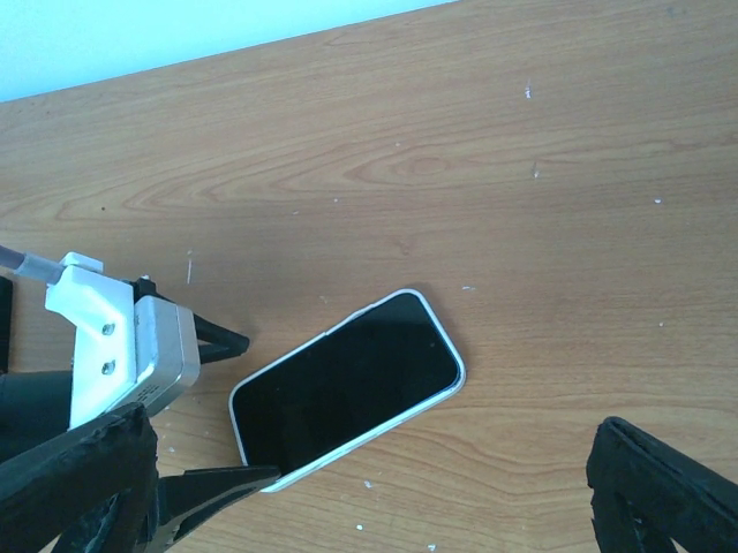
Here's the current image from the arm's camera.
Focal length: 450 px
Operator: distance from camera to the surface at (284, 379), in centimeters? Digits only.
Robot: 30.1
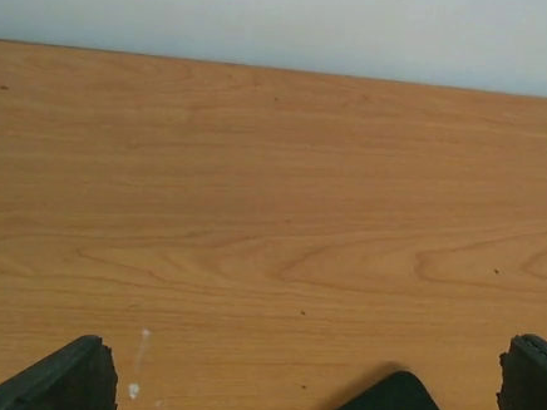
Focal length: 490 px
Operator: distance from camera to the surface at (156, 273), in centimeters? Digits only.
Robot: 33.7
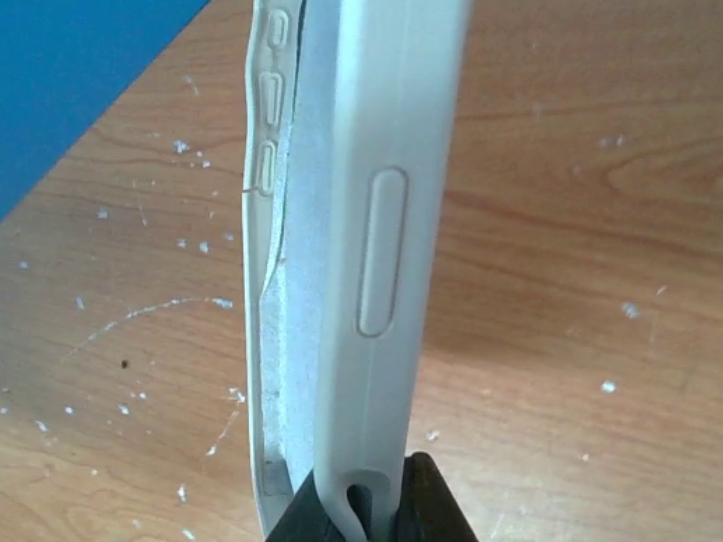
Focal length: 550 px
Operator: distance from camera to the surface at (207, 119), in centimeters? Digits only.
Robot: 22.3
